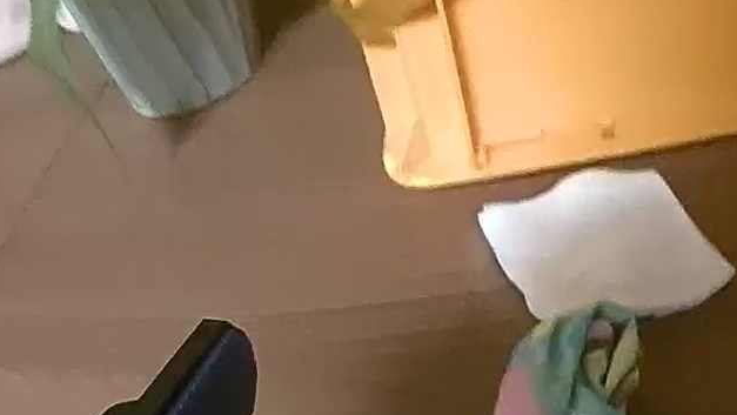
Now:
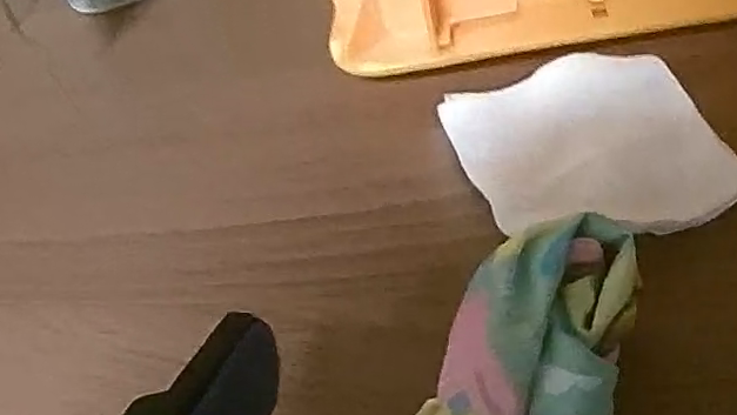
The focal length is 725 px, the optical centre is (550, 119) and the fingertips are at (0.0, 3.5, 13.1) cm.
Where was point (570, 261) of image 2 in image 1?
[589, 337]
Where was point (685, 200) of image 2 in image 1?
[679, 288]
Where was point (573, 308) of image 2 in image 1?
[591, 370]
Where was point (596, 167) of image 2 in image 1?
[608, 264]
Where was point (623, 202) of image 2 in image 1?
[630, 291]
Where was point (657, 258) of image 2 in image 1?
[655, 334]
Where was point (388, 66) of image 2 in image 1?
[435, 180]
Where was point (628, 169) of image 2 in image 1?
[633, 265]
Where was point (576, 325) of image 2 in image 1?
[594, 382]
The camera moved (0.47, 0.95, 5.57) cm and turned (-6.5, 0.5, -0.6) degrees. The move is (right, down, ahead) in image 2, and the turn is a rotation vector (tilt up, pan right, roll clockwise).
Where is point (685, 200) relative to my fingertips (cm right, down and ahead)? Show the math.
Same point in image 1: (679, 288)
Lens distortion: too large to triangulate
Estimated depth ≈ 20.3 cm
Right of the camera = (x − centre x) × depth ÷ focal length = (685 − 550) × 20.3 ÷ 725 = 3.8 cm
Down from the camera = (y − centre y) × depth ÷ focal length = (200 − 119) × 20.3 ÷ 725 = 2.3 cm
Offset = (right, down, depth) − fingertips = (3.8, 2.3, 20.3) − (0.0, 3.5, 13.1) = (3.8, -1.2, 7.2) cm
Between the fingers? no
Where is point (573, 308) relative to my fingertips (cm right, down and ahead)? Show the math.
Same point in image 1: (591, 370)
Lens distortion: too large to triangulate
Estimated depth ≈ 15.0 cm
Right of the camera = (x − centre x) × depth ÷ focal length = (573 − 550) × 15.0 ÷ 725 = 0.5 cm
Down from the camera = (y − centre y) × depth ÷ focal length = (308 − 119) × 15.0 ÷ 725 = 3.9 cm
Offset = (right, down, depth) − fingertips = (0.5, 3.9, 15.0) − (0.0, 3.5, 13.1) = (0.5, 0.4, 1.9) cm
Between the fingers? no
